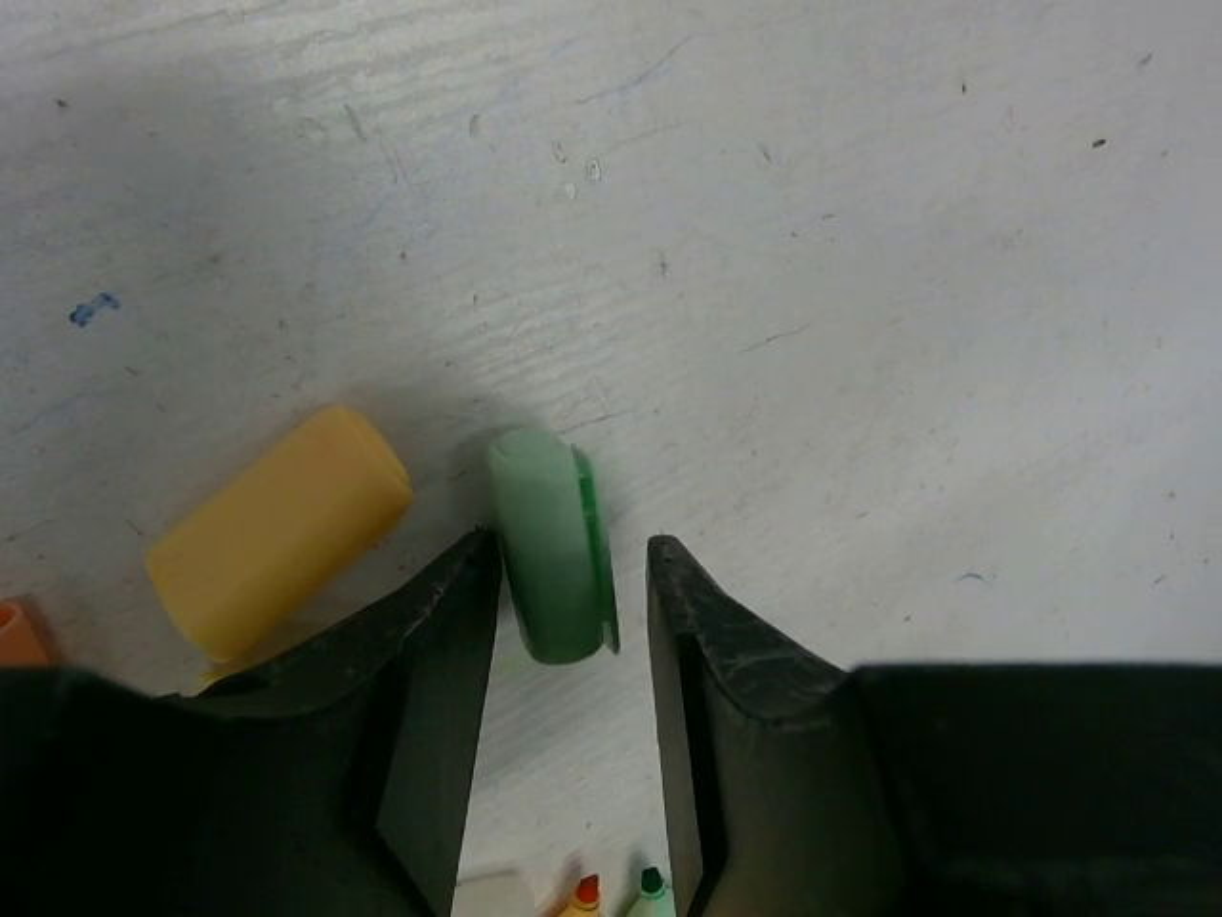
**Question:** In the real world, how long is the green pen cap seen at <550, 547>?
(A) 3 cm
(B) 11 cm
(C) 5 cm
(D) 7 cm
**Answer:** C

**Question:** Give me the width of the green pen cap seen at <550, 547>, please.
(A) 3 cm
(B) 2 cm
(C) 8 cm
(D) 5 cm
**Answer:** B

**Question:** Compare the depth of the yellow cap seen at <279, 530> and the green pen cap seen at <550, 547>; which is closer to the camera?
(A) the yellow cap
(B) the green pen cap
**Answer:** A

